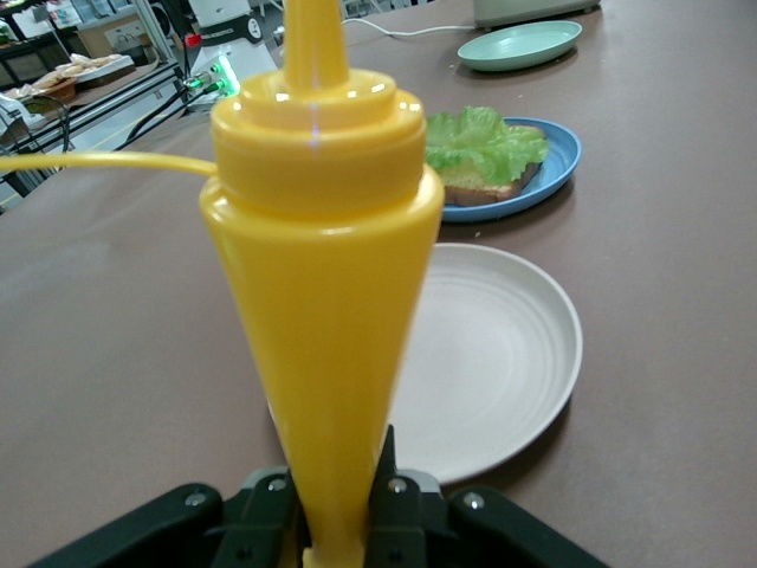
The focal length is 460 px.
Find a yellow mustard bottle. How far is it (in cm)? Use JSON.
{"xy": [322, 204], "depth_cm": 8.4}
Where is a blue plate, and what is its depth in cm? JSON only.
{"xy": [563, 156], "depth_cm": 44.5}
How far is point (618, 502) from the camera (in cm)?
22.0
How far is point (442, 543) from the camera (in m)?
0.106
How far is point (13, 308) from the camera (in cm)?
47.3
